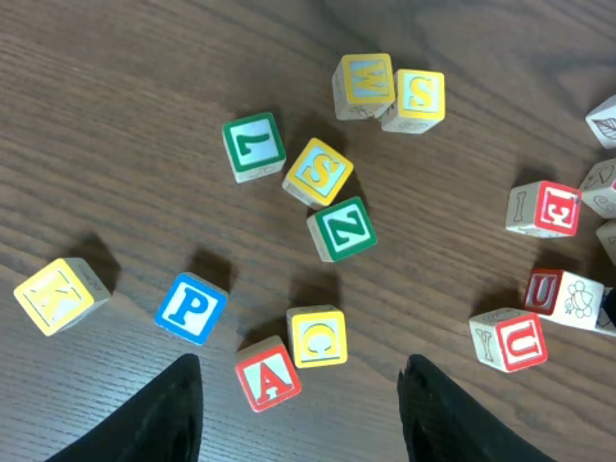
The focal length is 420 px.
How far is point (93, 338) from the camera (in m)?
0.24
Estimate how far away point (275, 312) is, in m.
0.26
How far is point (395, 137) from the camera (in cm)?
28.0
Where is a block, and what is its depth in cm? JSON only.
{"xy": [268, 376], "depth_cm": 22.8}
